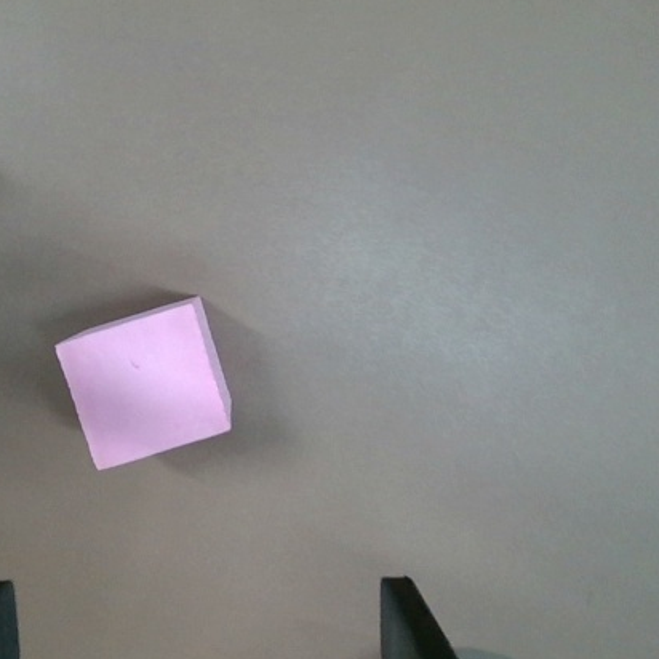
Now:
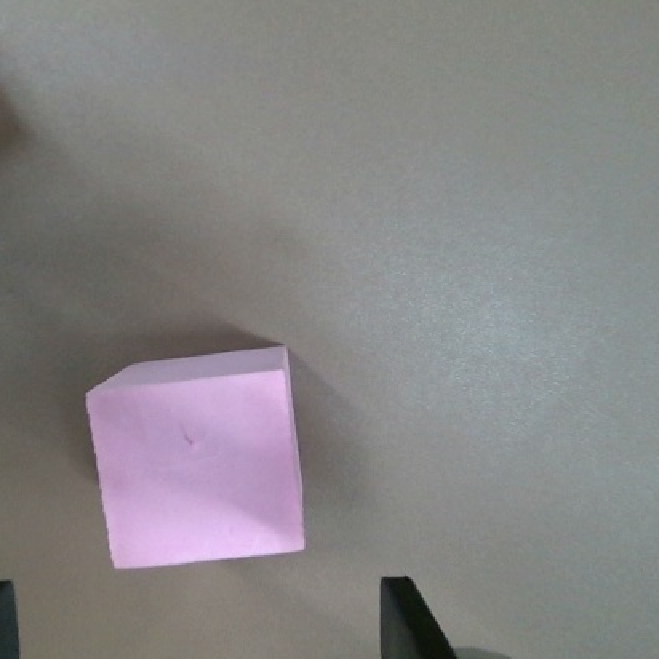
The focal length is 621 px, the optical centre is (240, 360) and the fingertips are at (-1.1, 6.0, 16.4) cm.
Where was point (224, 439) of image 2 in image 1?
[160, 361]
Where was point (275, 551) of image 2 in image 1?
[210, 434]
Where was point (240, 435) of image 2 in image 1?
[171, 356]
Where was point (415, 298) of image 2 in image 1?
[288, 244]
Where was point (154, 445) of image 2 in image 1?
[110, 374]
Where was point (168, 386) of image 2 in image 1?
[114, 330]
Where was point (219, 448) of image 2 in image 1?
[158, 368]
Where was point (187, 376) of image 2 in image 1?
[126, 322]
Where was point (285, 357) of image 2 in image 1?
[199, 302]
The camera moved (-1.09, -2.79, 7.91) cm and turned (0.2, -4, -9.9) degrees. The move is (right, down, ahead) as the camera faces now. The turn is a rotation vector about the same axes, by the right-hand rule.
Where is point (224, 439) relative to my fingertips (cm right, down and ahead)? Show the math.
Same point in image 1: (160, 361)
Lens distortion: small
Corrected for the turn = (160, 361) rotated by (-0.2, 4, 9.9) degrees = (204, 353)
Disparity in y = 353 - 439 = -86 px
Pixels from centre = 353 - 360 = -7 px
Depth = (focal length × move down - pixels from centre × move ahead) / disparity = (621 × (-2.79) - (-7) × 7.91) / (-86) = (-1732.59 - (-55.37)) / (-86) = -1677.22 / (-86) = 19.5 cm
Right of the camera = (x - centre x) × depth / focal length = (224 - 240) × 19.5 / 621 = -0.5 cm
Down from the camera = (y - centre y) × depth / focal length = (439 - 360) × 19.5 / 621 = 2.5 cm
Offset = (right, down, depth) - fingertips = (-0.5, 2.5, 19.5) - (-1.1, 6.0, 16.4) = (0.6, -3.5, 3.1) cm
Would the fingertips close on that exact spot? no
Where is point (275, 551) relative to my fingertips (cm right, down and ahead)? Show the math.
Same point in image 1: (210, 434)
Lens distortion: small
Corrected for the turn = (210, 434) rotated by (-0.2, 4, 9.9) degrees = (241, 434)
Disparity in y = 434 - 551 = -117 px
Pixels from centre = 434 - 360 = 74 px
Depth = (focal length × move down - pixels from centre × move ahead) / disparity = (621 × (-2.79) - 74 × 7.91) / (-117) = (-1732.59 - 585.34) / (-117) = -2317.93 / (-117) = 19.8 cm
Right of the camera = (x - centre x) × depth / focal length = (275 - 240) × 19.8 / 621 = 1.1 cm
Down from the camera = (y - centre y) × depth / focal length = (551 - 360) × 19.8 / 621 = 6.1 cm
Offset = (right, down, depth) - fingertips = (1.1, 6.1, 19.8) - (-1.1, 6.0, 16.4) = (2.2, 0.1, 3.4) cm
Would the fingertips close on that exact spot? no
